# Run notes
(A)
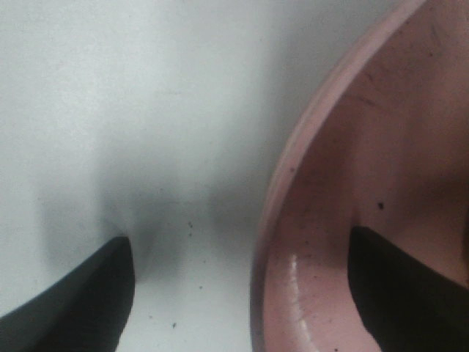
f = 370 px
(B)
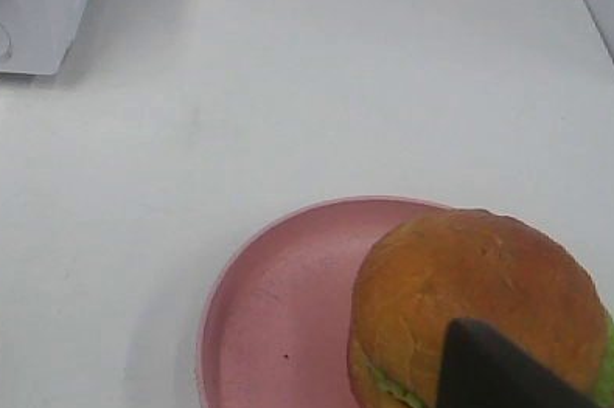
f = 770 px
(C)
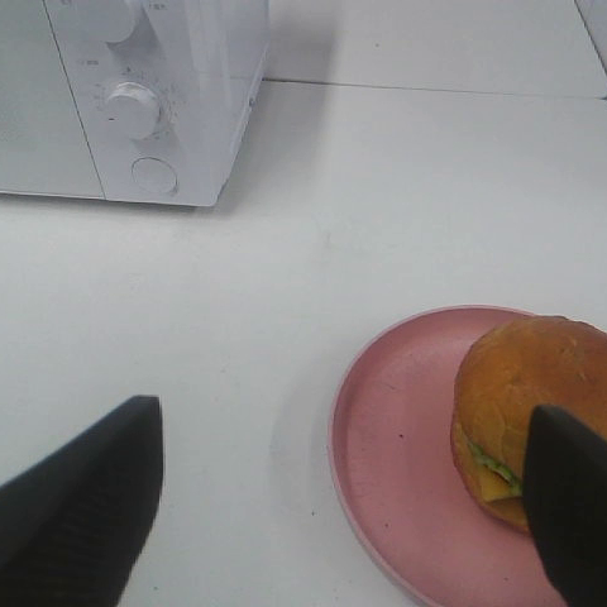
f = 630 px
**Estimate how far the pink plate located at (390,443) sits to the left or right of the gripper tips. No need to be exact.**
Right: 1 inch

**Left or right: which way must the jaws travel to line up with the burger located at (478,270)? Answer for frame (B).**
Right

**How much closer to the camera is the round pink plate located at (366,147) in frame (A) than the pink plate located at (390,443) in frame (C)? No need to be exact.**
11 inches

